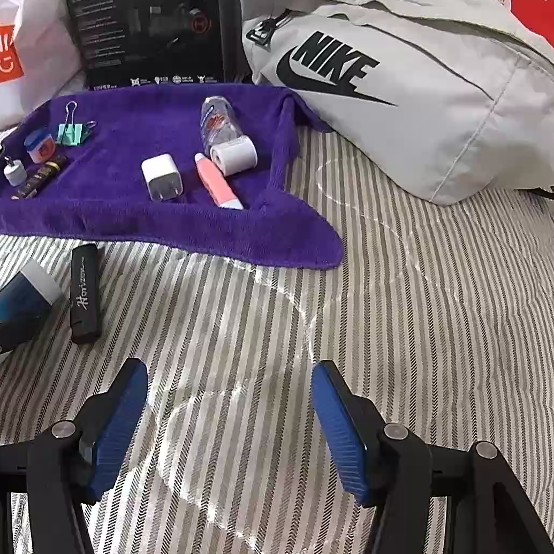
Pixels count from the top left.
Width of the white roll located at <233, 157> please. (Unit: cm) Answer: 3.5 centimetres.
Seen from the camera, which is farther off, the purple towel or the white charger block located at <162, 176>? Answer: The white charger block.
